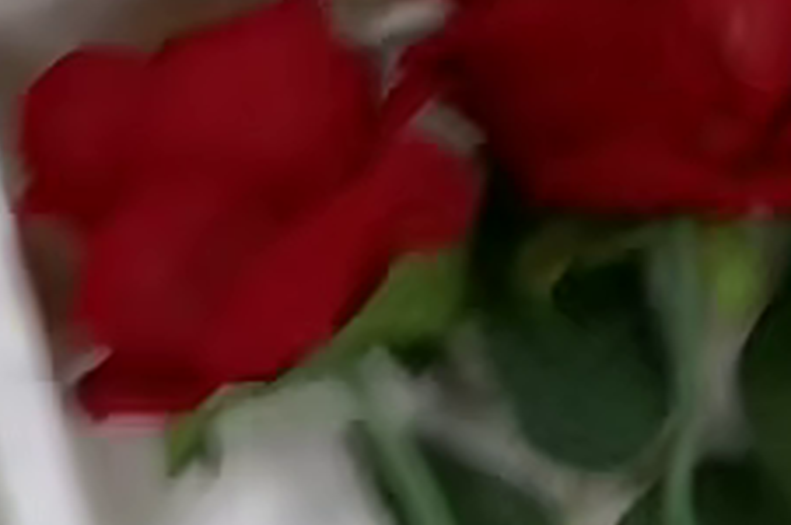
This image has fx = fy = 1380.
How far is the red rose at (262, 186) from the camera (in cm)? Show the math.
Physical size ≈ 6.0 cm
Edges: (81, 245), (421, 136)
Size in pixels = √((421 - 81)² + (245 - 136)²) = 357 px
Distance from the camera = focal length · physical size / size in pixels = 1380 · 6.0 / 357 = 23.2 cm
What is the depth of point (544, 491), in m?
0.277
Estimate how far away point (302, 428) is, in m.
0.287
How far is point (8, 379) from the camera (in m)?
0.248
